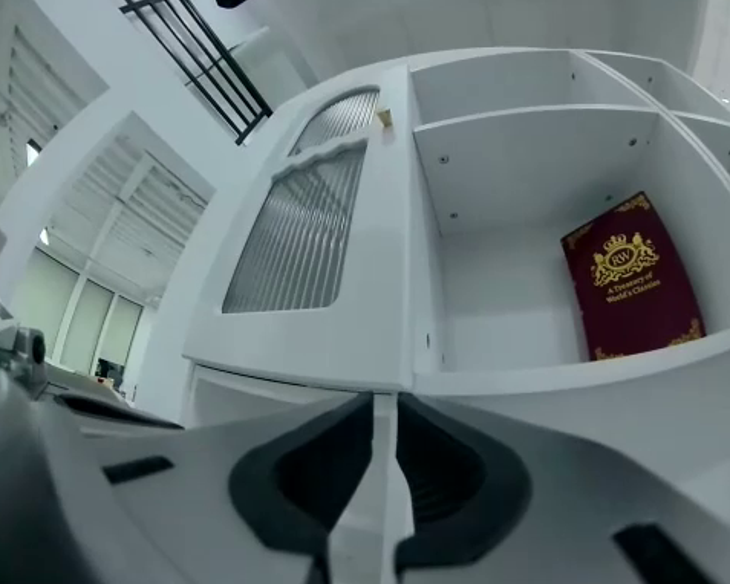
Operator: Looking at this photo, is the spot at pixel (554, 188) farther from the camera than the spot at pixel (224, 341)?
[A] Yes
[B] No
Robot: [A] Yes
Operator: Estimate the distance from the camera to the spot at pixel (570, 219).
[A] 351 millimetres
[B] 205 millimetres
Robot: [A] 351 millimetres
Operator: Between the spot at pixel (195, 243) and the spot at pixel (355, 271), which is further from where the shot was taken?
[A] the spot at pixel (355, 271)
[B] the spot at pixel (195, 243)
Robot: [B] the spot at pixel (195, 243)
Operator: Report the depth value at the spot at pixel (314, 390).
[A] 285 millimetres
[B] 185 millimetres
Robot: [B] 185 millimetres
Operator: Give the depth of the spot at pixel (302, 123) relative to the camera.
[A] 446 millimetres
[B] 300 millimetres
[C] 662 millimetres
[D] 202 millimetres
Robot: [A] 446 millimetres
